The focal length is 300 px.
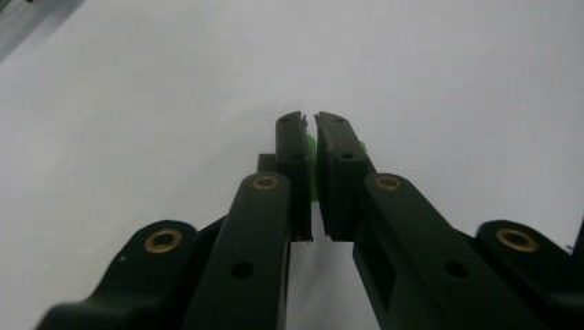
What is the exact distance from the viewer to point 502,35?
14.3cm

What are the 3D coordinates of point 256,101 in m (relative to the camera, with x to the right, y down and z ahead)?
(-0.014, -0.026, 0.120)

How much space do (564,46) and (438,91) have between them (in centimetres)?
7.5

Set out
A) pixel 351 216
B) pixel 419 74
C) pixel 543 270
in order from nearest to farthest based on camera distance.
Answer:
pixel 543 270, pixel 351 216, pixel 419 74

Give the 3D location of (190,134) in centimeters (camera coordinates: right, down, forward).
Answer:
(-3.9, -1.2, 11.4)

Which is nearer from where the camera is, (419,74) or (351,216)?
(351,216)

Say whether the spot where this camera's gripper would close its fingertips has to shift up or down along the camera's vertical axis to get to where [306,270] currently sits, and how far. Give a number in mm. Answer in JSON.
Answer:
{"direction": "down", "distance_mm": 43}

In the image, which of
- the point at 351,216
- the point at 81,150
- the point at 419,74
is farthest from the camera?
the point at 419,74

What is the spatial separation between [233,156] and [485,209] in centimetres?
10.4

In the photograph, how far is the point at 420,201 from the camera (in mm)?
71

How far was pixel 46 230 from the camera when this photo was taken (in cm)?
10.1

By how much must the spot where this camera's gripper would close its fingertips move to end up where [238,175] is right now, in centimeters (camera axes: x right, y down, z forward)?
(-2.5, 0.8, 0.5)

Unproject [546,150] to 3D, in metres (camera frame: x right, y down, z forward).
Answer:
(0.113, -0.007, 0.132)

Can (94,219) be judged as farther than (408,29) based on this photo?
No

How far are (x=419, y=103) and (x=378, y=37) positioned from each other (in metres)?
0.035

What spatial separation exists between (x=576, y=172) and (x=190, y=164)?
6.49 inches

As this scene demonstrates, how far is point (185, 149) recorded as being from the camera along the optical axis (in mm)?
113

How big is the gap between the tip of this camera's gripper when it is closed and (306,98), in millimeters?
27

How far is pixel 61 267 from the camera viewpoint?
99 mm

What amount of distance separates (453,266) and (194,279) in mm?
50

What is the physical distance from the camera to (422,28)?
0.452 feet

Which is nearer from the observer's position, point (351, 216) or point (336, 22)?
point (351, 216)

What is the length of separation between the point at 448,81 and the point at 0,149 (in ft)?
0.585

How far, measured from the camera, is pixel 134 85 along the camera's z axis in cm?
11.6

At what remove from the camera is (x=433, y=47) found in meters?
0.136

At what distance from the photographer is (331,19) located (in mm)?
133

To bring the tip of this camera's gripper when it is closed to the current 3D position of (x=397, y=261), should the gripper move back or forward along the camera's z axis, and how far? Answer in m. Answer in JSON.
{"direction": "back", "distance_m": 0.046}
